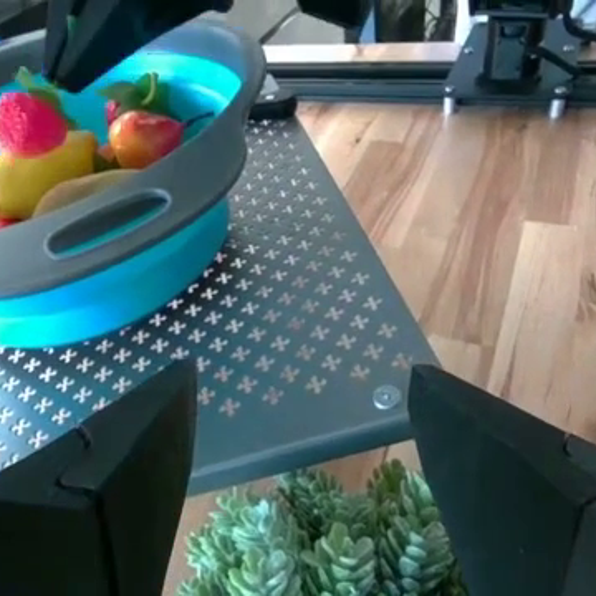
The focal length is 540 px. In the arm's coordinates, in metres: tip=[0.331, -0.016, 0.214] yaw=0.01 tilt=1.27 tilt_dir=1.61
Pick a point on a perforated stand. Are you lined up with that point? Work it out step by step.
Perforated stand: at (292, 323)
Spot straight below the gripper: (319, 556)
Error right in the picture ≈ -0.002 m
Error up in the picture ≈ 0.096 m
Picture right, in the arm's axes = (cos(yaw), sin(yaw)) = (cos(0.01), sin(0.01)) = (1.000, 0.010)
Picture up, in the arm's axes = (-sin(yaw), cos(yaw)) = (-0.010, 1.000)
Move = error right × picture right + error up × picture up = -0.002 × (1.000, 0.010) + 0.096 × (-0.010, 1.000) = (-0.003, 0.096) m
Target = tip + move = (0.331, -0.016) + (-0.003, 0.096) = (0.328, 0.080) m
Length of the move = √((-0.003)² + 0.096²) = 0.096 m
Lined up (within 0.02 m)? 0.096 ≥ 0.02, so no
